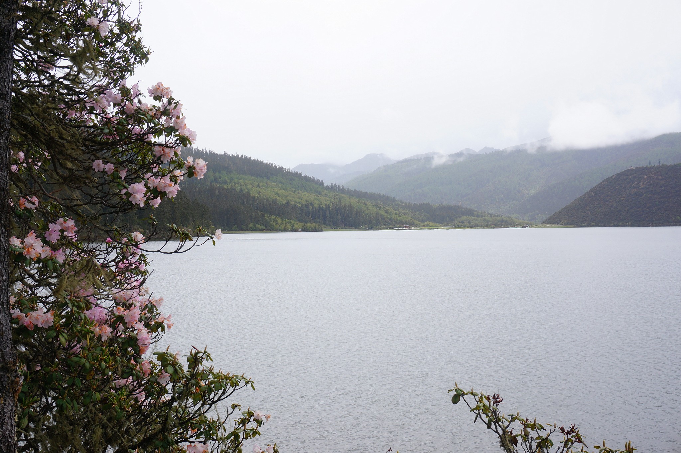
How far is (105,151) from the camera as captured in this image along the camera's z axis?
16.2 feet

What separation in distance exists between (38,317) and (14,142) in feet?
5.77

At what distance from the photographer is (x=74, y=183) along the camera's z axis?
14.2 ft

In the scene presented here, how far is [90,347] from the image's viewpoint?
160 inches

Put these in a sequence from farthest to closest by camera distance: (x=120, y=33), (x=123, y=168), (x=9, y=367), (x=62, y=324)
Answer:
(x=120, y=33), (x=123, y=168), (x=62, y=324), (x=9, y=367)

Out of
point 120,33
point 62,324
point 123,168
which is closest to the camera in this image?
point 62,324

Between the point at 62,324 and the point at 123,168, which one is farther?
the point at 123,168

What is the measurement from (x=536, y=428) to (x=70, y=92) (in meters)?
7.05

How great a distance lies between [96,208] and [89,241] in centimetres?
1168

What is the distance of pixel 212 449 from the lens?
5.76 metres

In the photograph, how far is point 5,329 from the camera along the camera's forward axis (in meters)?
3.36

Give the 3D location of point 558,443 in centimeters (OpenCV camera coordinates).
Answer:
(437, 434, 866)

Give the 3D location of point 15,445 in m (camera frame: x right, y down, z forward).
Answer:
(-2.53, 1.70, 3.36)

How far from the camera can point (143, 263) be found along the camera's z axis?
19.5ft

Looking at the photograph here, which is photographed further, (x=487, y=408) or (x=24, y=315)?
(x=487, y=408)

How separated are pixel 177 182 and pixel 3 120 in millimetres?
1794

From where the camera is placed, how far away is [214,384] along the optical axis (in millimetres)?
4715

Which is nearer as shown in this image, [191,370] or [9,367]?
[9,367]

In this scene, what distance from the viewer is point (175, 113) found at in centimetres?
481

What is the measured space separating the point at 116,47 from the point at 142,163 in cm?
226

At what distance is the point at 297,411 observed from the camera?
33.4 ft

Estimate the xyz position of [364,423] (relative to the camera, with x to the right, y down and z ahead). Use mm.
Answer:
(536, 4432, 9750)

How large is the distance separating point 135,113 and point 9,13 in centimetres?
143
